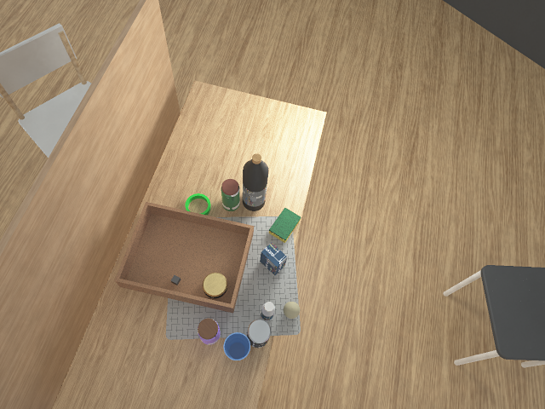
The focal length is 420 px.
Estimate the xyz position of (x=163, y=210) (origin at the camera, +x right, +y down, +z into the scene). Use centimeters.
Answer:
(-39.5, 2.0, 152.5)

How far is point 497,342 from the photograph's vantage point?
1.92 meters

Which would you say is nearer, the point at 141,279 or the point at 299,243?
the point at 141,279

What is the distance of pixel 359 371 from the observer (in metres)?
2.26

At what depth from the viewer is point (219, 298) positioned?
1.46 meters

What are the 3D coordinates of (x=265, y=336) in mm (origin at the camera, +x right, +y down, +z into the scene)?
(-22, 410, 1309)

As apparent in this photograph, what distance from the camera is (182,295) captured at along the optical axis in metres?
1.38

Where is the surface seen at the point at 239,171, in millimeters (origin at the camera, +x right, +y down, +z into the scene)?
(-131, -131, 1692)

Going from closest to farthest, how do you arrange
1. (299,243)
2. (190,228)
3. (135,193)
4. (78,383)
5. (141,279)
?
1. (78,383)
2. (141,279)
3. (190,228)
4. (135,193)
5. (299,243)

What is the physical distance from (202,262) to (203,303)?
15.9cm

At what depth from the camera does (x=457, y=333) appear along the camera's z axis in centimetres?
238.4

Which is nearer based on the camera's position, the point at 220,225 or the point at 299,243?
the point at 220,225

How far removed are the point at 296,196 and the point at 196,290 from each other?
1.728ft

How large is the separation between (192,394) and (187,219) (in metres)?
0.59

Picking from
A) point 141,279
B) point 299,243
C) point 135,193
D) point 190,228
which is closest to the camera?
point 141,279

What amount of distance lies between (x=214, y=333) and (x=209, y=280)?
20.3 centimetres

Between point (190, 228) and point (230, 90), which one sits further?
point (230, 90)

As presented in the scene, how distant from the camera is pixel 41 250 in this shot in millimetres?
1204

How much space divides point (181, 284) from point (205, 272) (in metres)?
0.09

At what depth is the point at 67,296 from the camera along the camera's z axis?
143.2cm

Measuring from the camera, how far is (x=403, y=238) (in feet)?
8.60

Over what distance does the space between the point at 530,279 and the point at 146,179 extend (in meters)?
1.90

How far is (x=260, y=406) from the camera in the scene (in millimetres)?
2150
